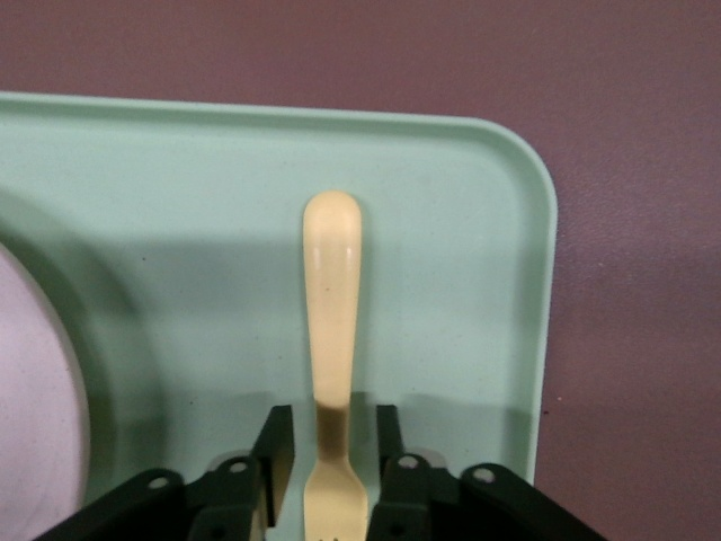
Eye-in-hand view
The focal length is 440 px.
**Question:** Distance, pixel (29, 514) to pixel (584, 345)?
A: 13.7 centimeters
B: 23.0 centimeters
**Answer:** B

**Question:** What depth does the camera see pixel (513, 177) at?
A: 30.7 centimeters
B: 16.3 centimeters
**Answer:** B

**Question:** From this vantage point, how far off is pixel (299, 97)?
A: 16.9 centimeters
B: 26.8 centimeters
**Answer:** A

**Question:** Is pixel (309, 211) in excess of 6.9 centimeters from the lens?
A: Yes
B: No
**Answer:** A

